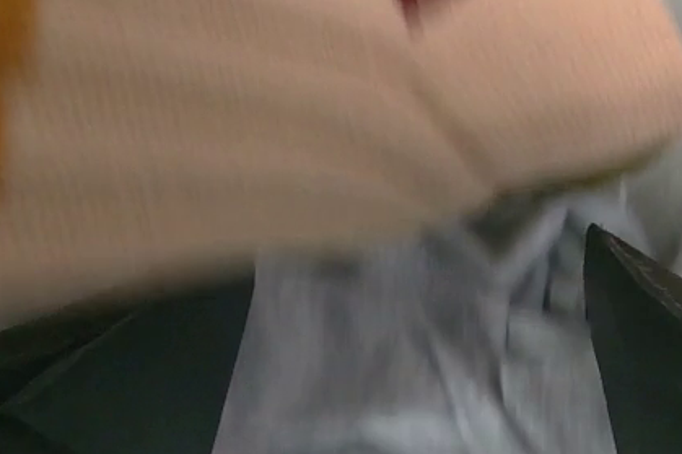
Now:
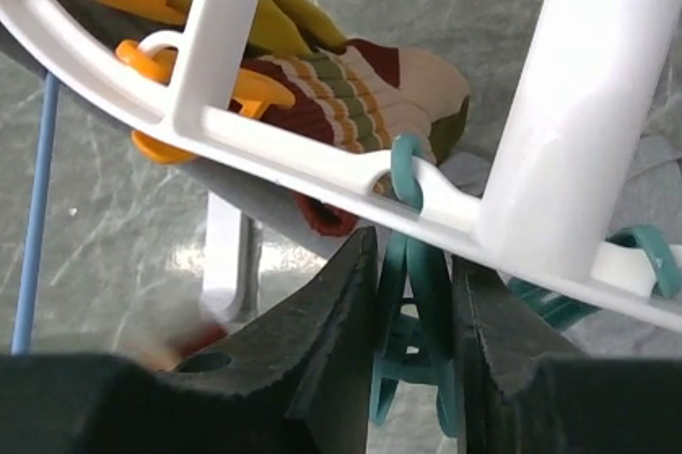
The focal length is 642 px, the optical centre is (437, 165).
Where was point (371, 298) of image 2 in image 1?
on the gripper
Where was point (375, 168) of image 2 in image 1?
moved
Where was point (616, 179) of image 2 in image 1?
moved
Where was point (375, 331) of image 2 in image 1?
on the gripper
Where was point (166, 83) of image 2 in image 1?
out of view
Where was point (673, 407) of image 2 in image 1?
on the gripper
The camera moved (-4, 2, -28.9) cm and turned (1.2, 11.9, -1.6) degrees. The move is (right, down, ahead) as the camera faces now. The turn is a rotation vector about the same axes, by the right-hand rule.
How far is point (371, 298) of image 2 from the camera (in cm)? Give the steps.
Match in image 1: it moves with the camera, so can't triangulate
Depth ≈ 10.1 cm
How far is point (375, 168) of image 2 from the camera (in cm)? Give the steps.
Match in image 1: it moved, so can't triangulate
Depth ≈ 12.5 cm
